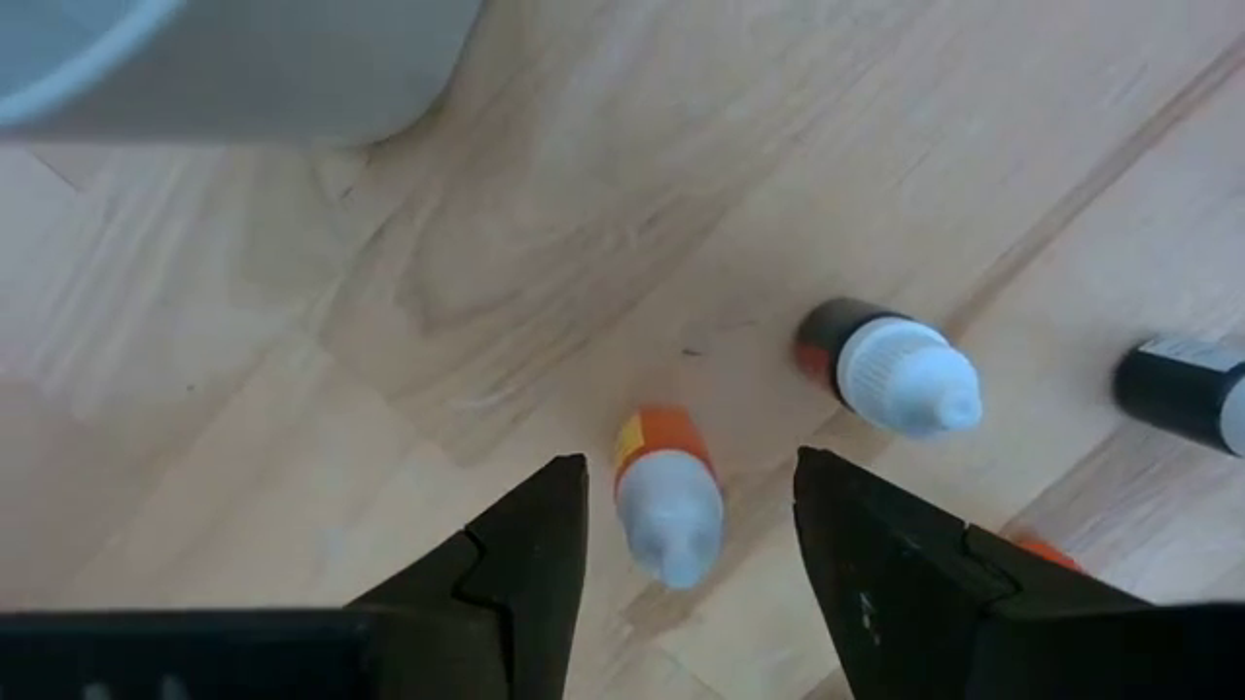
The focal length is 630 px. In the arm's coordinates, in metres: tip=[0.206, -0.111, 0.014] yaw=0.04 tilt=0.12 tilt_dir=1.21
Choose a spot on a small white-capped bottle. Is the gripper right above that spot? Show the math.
Small white-capped bottle: pixel (668, 494)
Going straight down, the gripper lands at: (686, 466)
Error right in the picture ≈ -0.005 m
Error up in the picture ≈ 0.002 m
Picture right, in the arm's axes = (cos(yaw), sin(yaw)) = (cos(0.04), sin(0.04)) = (0.999, 0.040)
Picture up, in the arm's axes = (-sin(yaw), cos(yaw)) = (-0.040, 0.999)
Move = error right * picture right + error up * picture up = -0.005 * (0.999, 0.040) + 0.002 * (-0.040, 0.999) = (-0.005, 0.002) m
Goal = tip + move = (0.206, -0.111) + (-0.005, 0.002) = (0.201, -0.109) m
Distance to move = sqrt((-0.005)^2 + 0.002^2) = 0.005 m
Lined up (within 0.02 m)? 0.005 < 0.02, so yes
